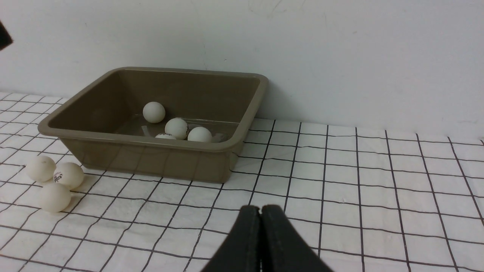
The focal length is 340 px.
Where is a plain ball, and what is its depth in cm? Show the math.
Pixel: (153, 110)
Opposite edges: (146, 104), (161, 120)
Apparent size = √((161 - 146)² + (120 - 104)²) = 22 px
Actual size ≈ 4.0 cm
Distance from the camera = focal length × actual size / apparent size = 340 × 4.0 / 22 = 61.8 cm
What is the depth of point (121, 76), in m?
0.635
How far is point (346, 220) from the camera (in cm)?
43.6
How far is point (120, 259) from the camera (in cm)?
40.3
